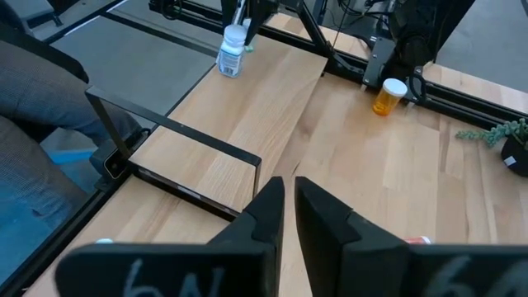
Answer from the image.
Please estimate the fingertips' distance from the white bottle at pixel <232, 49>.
Approximately 410 mm.
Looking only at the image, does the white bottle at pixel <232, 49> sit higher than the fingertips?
Yes.
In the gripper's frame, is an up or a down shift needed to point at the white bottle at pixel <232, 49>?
Up.
